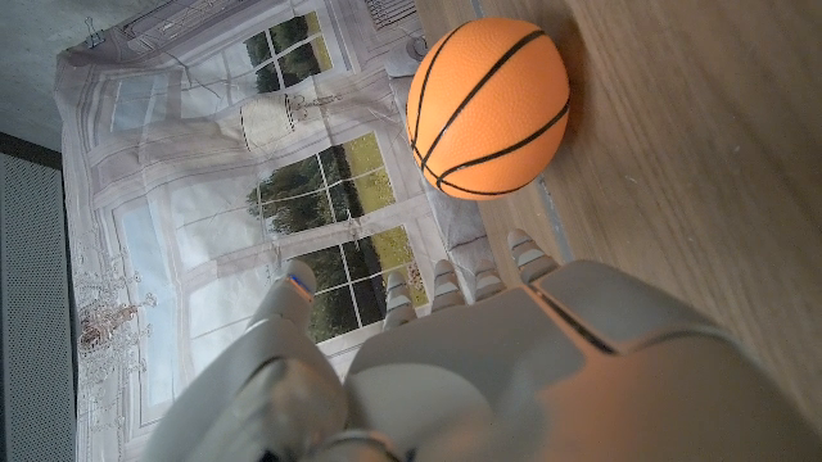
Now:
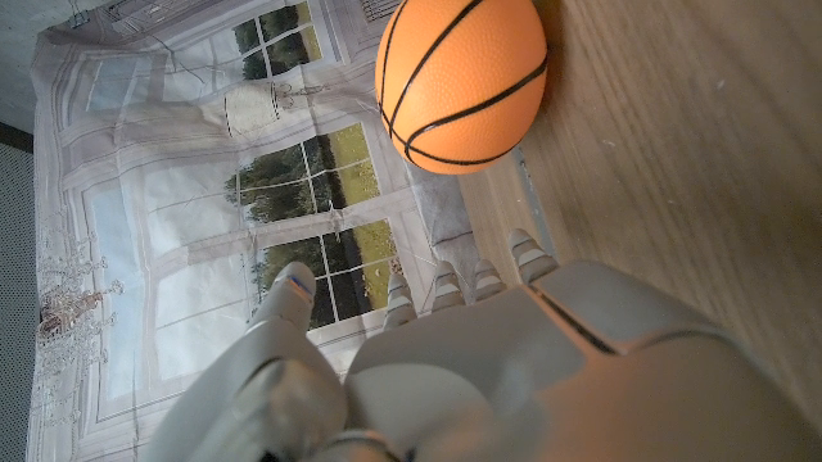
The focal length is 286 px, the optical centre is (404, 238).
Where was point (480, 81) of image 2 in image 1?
[511, 128]
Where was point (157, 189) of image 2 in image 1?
[183, 205]
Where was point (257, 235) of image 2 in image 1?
[280, 246]
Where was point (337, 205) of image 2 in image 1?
[354, 214]
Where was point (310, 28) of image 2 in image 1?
[320, 38]
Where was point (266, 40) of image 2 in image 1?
[277, 52]
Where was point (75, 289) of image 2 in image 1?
[111, 302]
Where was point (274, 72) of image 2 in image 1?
[286, 84]
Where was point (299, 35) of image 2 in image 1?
[310, 45]
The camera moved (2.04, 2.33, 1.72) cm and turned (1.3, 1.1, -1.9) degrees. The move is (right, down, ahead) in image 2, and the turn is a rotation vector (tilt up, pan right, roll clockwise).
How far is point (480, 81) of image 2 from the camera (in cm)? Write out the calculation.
Match in image 1: (511, 128)
Lens distortion: small, but non-square pixels can throw off triangulation
Estimated depth ≈ 15.2 cm
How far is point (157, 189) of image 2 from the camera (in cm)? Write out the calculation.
Match in image 1: (183, 205)
Lens distortion: small
With the camera's turn undone = (183, 205) rotated by (-1.3, -1.1, 1.9) degrees = (176, 204)
Disparity in x = 176 - 157 = 19 px
Pixels from centre = 176 - 404 = -228 px
Depth = (focal length * move right - pixels from centre * move ahead) / disparity = (286 * 2.04 - (-228) * 1.72) / 19 = (583.44 - (-392.16)) / 19 = 975.6 / 19 = 51.3 cm
